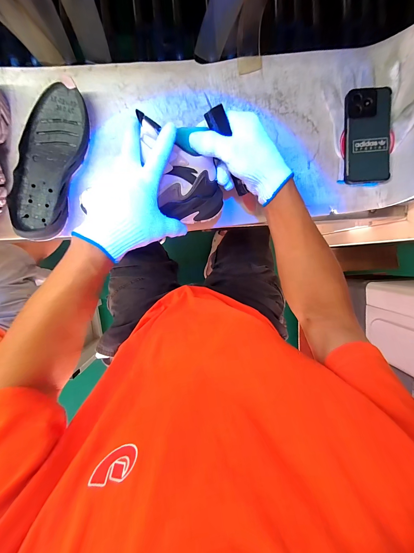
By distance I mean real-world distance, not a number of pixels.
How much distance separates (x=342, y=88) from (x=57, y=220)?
1.881 ft

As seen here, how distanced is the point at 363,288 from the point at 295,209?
563 millimetres

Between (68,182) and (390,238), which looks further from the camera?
(390,238)

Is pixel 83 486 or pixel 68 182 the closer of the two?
pixel 83 486

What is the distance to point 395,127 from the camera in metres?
0.411

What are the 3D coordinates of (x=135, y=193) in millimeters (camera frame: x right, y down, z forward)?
(-95, -111, 300)

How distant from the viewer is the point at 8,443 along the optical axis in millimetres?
220

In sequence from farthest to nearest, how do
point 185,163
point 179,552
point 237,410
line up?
point 185,163 > point 237,410 > point 179,552

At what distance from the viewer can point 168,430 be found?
227mm

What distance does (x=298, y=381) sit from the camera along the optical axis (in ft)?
0.815

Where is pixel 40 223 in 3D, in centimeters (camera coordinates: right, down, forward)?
(-29.4, -9.3, 39.7)

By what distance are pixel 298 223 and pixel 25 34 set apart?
0.510m

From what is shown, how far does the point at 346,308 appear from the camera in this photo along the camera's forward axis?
1.117ft

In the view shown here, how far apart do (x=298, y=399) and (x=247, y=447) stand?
7.0cm

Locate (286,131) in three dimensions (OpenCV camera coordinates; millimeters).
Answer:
(151, -276, 426)

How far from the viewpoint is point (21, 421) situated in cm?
23.5

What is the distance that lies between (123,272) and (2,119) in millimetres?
347

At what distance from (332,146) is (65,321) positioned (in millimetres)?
538

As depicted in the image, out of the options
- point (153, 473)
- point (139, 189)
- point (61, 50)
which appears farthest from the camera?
point (61, 50)

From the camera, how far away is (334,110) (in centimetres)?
41.8

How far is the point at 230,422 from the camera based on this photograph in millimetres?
227

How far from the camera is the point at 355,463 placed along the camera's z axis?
0.177 metres

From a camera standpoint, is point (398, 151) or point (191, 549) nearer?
point (191, 549)
